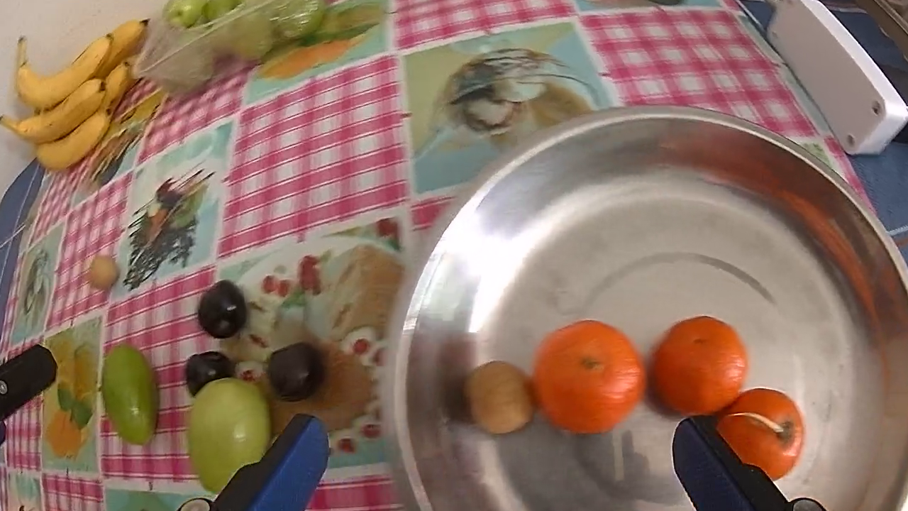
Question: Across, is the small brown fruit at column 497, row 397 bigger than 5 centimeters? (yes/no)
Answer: No.

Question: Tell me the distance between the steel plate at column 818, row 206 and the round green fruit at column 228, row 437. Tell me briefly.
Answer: About 28.4 centimeters, straight-line.

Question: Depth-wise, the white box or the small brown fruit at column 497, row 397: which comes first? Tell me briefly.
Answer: The closer one is the small brown fruit.

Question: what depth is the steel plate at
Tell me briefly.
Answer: Maybe 16.3 centimeters.

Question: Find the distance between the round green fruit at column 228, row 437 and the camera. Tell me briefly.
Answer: Somewhere near 15.1 centimeters.

